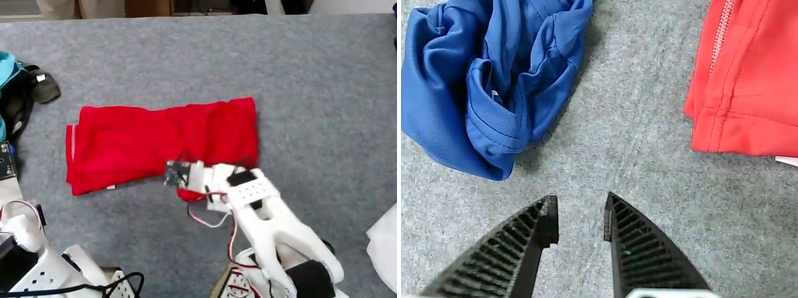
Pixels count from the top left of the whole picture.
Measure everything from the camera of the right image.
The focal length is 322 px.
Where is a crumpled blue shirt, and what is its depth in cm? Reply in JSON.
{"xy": [492, 77], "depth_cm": 23.5}
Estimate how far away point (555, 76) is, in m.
0.258
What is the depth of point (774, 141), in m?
0.210
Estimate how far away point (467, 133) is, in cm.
22.7
